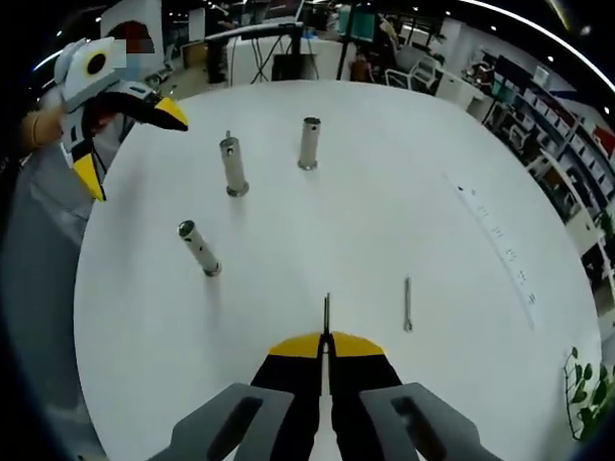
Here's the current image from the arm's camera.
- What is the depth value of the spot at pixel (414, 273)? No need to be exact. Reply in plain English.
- The spot at pixel (414, 273) is at a depth of 192 mm.
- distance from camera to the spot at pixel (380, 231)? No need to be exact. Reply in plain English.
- The estimated depth of the spot at pixel (380, 231) from the camera is 218 mm.
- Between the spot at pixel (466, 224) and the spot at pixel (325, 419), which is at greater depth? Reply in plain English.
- Of the spot at pixel (466, 224) and the spot at pixel (325, 419), the more remote from the camera is the spot at pixel (466, 224).
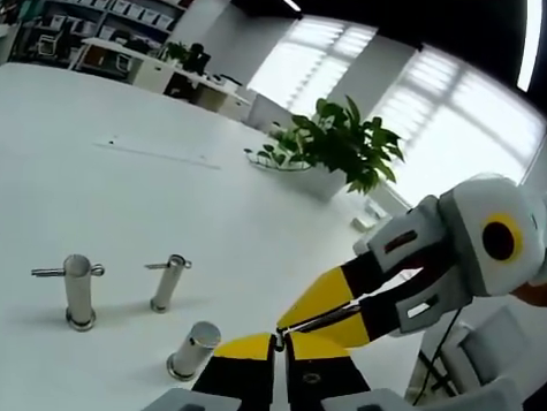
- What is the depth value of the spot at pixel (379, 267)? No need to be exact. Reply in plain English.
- The spot at pixel (379, 267) is at a depth of 127 mm.
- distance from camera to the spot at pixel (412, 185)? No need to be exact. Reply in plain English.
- The estimated depth of the spot at pixel (412, 185) from the camera is 2130 mm.
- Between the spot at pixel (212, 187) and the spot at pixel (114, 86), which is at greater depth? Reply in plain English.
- Of the spot at pixel (212, 187) and the spot at pixel (114, 86), the more remote from the camera is the spot at pixel (114, 86).
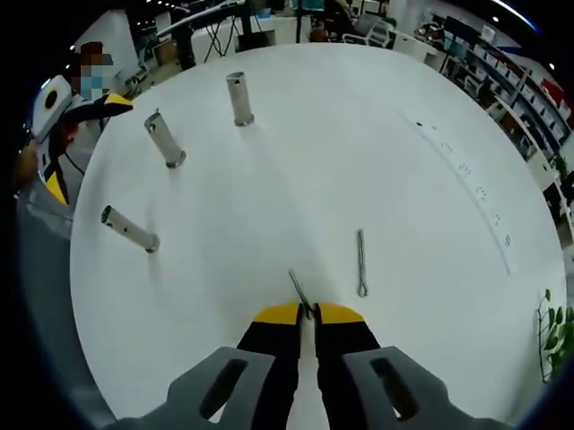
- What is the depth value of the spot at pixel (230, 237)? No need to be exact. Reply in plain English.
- The spot at pixel (230, 237) is at a depth of 141 mm.
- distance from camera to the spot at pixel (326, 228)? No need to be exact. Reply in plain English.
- The estimated depth of the spot at pixel (326, 228) from the camera is 147 mm.
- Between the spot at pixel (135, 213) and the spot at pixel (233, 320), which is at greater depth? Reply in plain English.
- Of the spot at pixel (135, 213) and the spot at pixel (233, 320), the more remote from the camera is the spot at pixel (135, 213).
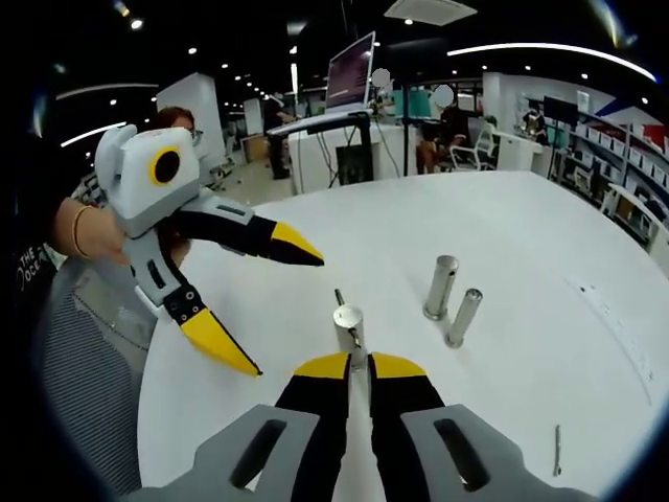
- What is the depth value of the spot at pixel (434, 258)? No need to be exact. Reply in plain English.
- The spot at pixel (434, 258) is at a depth of 271 mm.
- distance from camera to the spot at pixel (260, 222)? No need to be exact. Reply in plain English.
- The estimated depth of the spot at pixel (260, 222) from the camera is 171 mm.
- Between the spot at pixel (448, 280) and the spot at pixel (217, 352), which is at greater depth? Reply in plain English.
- Of the spot at pixel (448, 280) and the spot at pixel (217, 352), the more remote from the camera is the spot at pixel (448, 280).
